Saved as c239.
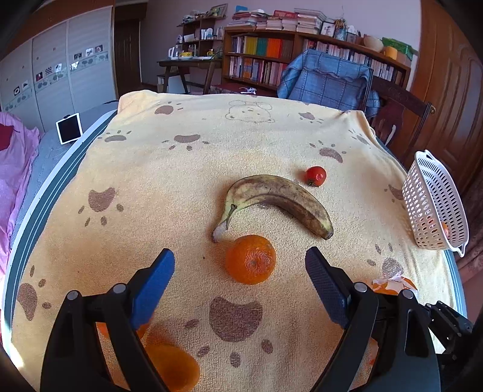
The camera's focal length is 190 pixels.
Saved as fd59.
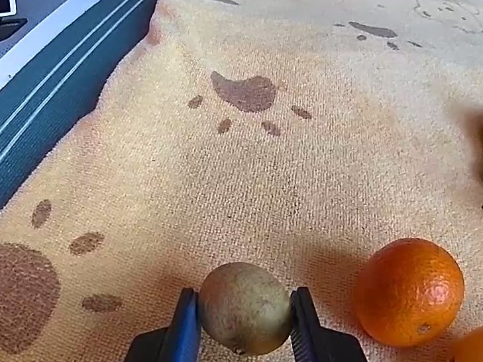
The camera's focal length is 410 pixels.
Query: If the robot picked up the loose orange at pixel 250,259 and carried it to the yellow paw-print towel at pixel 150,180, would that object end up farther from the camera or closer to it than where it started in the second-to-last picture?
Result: farther
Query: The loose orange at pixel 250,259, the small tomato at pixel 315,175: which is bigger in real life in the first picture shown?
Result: the loose orange
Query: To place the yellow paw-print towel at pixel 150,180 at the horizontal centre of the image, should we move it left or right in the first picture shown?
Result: right
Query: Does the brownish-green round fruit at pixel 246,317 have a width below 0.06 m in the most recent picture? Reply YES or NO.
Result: YES
